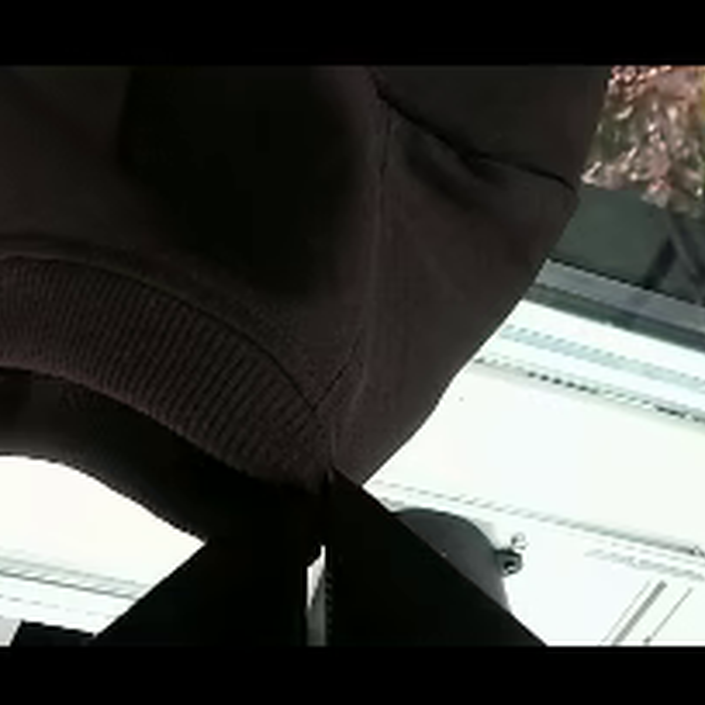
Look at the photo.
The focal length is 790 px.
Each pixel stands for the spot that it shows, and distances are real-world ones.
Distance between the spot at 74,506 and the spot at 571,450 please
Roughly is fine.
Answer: about 29 cm
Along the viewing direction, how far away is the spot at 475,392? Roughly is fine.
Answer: about 42 cm
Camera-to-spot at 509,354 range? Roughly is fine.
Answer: about 41 cm
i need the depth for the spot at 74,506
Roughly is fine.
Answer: about 46 cm
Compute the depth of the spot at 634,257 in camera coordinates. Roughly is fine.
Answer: about 39 cm
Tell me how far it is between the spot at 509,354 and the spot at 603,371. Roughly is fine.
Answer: about 5 cm
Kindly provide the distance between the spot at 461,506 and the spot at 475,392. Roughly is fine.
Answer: about 8 cm
